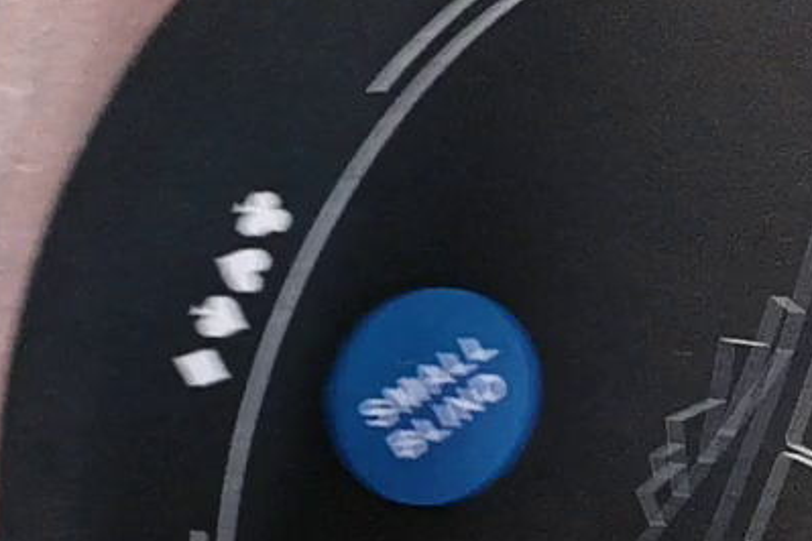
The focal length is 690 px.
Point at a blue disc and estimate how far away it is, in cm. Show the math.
Location: (434, 387)
Endpoints: (383, 496), (482, 297)
Size in the image = √((482 − 383)² + (496 − 297)²) = 222 px
Physical size ≈ 4.9 cm
Distance from the camera = focal length × physical size ÷ size in the image = 690 × 4.9 ÷ 222 = 15.2 cm
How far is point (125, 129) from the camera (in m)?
0.128
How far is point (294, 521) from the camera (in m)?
0.147
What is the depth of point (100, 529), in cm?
13.3
